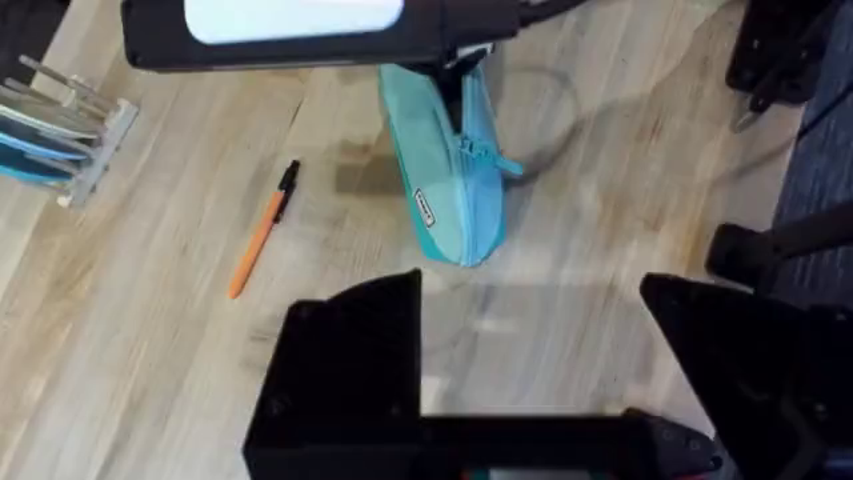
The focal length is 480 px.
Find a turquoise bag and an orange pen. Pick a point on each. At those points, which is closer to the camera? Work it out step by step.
Turquoise bag: pixel (451, 160), depth ~ 37.3 cm
Orange pen: pixel (283, 194), depth ~ 47.2 cm
Depths: 37.3 < 47.2
Closer to the camera: turquoise bag
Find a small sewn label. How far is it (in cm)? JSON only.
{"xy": [428, 218], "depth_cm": 41.3}
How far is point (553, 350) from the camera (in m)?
0.419
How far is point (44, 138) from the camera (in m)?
0.442
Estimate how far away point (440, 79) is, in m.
0.379
